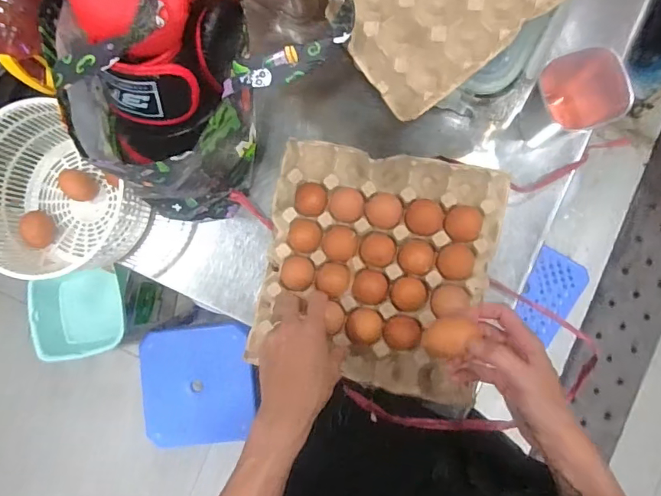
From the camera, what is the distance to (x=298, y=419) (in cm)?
47.5

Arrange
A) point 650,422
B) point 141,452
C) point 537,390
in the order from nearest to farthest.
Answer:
point 537,390, point 650,422, point 141,452

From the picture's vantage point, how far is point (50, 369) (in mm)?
1536

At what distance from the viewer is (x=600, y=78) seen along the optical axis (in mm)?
619

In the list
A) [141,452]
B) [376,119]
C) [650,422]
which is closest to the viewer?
[376,119]

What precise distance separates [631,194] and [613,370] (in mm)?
492

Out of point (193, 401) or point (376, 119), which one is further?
point (193, 401)

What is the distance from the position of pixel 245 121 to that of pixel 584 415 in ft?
4.310

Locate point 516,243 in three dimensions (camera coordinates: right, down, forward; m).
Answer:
(0.253, -0.007, 0.678)

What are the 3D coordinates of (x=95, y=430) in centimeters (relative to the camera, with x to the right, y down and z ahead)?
(-75.7, 58.6, 154.0)

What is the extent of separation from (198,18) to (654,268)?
1.400 m

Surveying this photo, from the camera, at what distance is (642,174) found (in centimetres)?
141.8

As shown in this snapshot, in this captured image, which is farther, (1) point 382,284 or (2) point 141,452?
(2) point 141,452

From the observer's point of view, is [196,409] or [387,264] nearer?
[387,264]

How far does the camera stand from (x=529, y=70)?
565 millimetres

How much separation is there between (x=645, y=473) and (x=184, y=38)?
1.566m

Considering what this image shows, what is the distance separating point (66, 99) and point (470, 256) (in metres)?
0.470

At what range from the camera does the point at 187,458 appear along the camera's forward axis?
1507 mm

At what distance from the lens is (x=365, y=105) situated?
2.193ft

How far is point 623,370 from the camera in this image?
4.521 feet

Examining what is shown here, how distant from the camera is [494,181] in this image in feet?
2.013

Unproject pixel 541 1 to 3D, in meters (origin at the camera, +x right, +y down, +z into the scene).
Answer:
(0.212, -0.249, 0.501)

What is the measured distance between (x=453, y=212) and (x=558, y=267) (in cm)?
69.5
